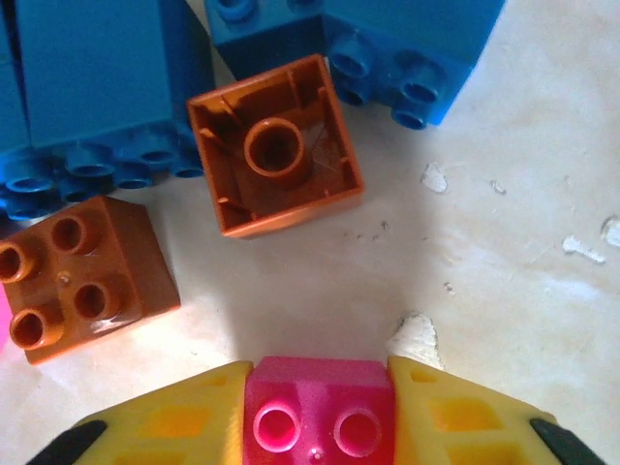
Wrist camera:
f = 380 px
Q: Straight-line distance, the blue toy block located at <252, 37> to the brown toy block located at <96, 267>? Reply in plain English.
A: From the blue toy block located at <252, 37> to the brown toy block located at <96, 267> it is 64 mm.
